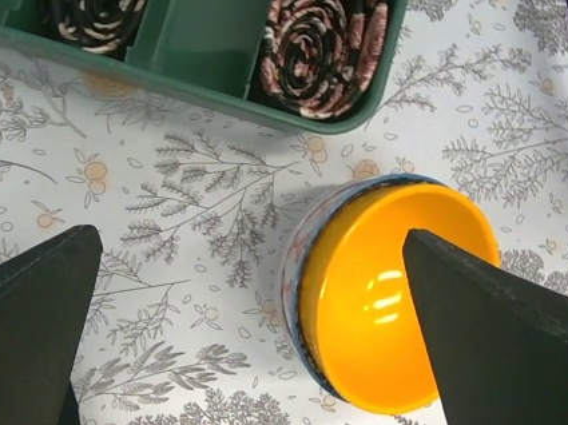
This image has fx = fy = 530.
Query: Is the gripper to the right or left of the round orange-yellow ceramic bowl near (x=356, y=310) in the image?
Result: left
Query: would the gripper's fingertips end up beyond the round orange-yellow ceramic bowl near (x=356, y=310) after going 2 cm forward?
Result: No
